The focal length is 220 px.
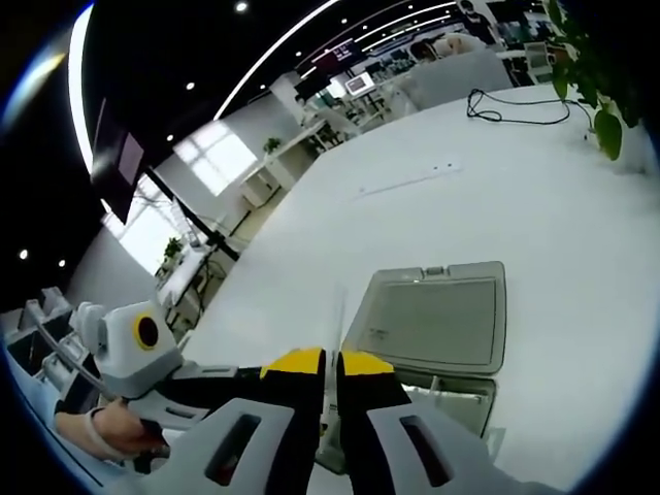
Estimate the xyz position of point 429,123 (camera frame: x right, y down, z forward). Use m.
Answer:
(0.338, -0.446, 0.601)

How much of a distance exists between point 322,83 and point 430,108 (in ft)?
9.045

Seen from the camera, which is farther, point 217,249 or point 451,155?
point 217,249

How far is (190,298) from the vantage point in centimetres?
187.2

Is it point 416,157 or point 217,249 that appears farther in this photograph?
point 217,249

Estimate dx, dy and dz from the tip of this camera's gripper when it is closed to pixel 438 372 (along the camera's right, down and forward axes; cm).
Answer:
(8.3, 3.5, 1.6)

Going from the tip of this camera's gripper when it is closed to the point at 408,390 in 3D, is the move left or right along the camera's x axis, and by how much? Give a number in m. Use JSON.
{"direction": "right", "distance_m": 0.073}

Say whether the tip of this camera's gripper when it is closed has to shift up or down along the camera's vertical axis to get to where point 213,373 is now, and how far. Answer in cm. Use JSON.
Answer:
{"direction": "down", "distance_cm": 3.7}

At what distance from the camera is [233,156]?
4.482 meters

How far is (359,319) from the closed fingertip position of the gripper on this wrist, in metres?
0.118

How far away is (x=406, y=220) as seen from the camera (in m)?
0.355

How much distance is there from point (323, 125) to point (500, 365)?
3.953 m

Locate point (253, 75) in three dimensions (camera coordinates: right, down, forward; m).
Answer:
(-1.878, -4.268, 3.721)

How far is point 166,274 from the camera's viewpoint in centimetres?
247.6

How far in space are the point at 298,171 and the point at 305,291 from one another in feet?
12.048

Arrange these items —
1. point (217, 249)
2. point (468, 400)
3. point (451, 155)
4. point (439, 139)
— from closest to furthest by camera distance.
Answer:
1. point (468, 400)
2. point (451, 155)
3. point (439, 139)
4. point (217, 249)

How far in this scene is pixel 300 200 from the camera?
2.523 ft

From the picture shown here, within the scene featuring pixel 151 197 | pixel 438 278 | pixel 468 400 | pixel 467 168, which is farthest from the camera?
pixel 151 197

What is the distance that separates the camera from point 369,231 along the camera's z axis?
39.9 centimetres

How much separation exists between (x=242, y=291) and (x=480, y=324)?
0.549m

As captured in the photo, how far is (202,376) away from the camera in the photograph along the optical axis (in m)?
0.133

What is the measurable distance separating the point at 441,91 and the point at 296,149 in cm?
344.7

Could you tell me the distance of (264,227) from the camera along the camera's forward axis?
32.56 inches

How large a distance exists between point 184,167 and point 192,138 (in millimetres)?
763

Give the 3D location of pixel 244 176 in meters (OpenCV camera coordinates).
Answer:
(-2.042, -1.801, 4.673)

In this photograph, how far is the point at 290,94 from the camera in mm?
4236

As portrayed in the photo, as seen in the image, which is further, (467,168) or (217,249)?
(217,249)
